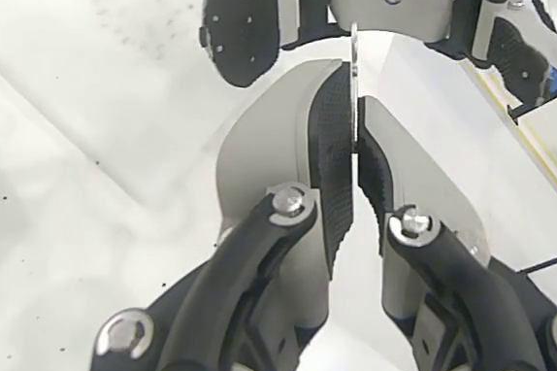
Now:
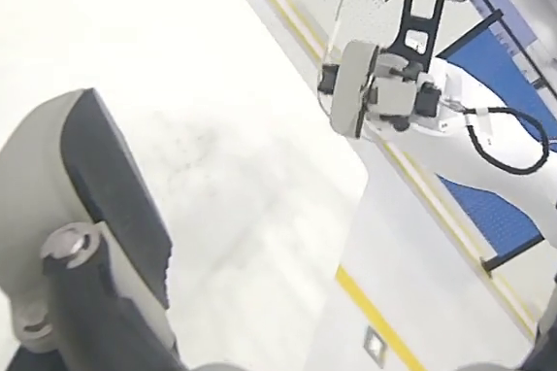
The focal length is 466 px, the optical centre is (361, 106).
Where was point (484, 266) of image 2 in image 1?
[511, 114]
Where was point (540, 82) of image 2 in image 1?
out of view
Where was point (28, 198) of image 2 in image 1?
moved
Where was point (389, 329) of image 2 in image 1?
hidden
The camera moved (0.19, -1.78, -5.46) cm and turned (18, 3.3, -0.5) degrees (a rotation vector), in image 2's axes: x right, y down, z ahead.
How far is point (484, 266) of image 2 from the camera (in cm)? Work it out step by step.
Same point in image 1: (511, 114)
Lens distortion: small
Without the rotation = (511, 114) rotated by (-18, -3.3, 0.5) degrees = (489, 266)
Shift in x = 489 - 484 = 5 px, too small to triangulate
Estimated depth ≈ 366.8 cm
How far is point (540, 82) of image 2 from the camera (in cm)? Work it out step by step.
Same point in image 1: out of view, so can't triangulate
Estimated depth ≈ 333.2 cm
